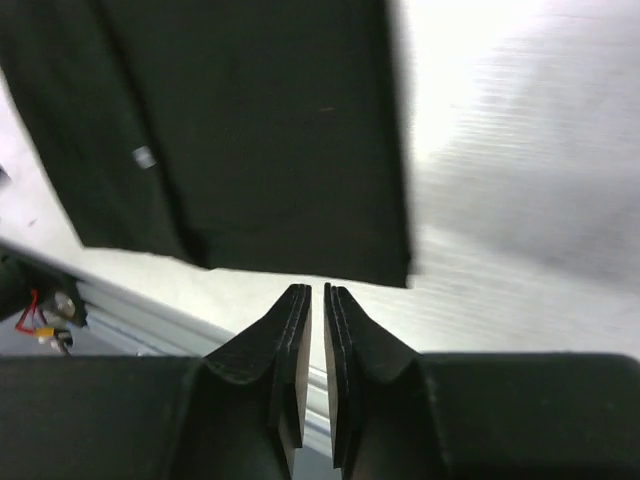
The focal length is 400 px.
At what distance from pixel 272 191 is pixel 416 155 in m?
0.077

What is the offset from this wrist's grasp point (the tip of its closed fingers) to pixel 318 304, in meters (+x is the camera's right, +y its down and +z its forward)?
(0.003, 0.021, 0.086)

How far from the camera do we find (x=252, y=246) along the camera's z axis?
23.9 cm

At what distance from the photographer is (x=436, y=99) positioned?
6.04 inches

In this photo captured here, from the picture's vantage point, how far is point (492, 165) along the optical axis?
155mm

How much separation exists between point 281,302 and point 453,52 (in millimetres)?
109

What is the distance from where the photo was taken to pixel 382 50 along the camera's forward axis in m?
0.149

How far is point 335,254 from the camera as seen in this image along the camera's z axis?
8.28 inches

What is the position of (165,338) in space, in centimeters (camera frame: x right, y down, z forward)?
(-13.8, 9.0, 35.4)

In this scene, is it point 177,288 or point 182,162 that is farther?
point 177,288

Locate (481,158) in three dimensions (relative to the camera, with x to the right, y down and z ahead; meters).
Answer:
(0.065, -0.032, 0.155)

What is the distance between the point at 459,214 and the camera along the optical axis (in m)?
0.170

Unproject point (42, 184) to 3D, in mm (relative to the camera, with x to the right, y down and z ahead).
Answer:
(-243, -48, 344)

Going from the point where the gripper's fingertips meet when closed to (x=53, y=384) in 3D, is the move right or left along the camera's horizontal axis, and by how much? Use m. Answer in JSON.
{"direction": "left", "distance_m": 0.019}

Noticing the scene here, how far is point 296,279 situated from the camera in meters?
0.237

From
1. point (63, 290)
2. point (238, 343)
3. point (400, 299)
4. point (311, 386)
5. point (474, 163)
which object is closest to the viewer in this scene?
point (238, 343)

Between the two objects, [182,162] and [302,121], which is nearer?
[302,121]

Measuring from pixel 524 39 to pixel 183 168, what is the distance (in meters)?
0.180

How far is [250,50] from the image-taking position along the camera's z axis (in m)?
0.170

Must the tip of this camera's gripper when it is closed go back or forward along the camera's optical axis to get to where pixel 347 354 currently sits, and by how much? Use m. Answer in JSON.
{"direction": "back", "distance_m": 0.068}

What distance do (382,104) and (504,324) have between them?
115 mm

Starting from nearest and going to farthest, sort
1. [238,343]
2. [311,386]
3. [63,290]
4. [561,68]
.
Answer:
[238,343], [561,68], [311,386], [63,290]

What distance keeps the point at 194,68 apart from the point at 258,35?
44 millimetres

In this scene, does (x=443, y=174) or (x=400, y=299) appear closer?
(x=443, y=174)

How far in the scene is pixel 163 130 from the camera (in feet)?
0.733

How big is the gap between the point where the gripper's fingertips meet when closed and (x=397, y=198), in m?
0.060
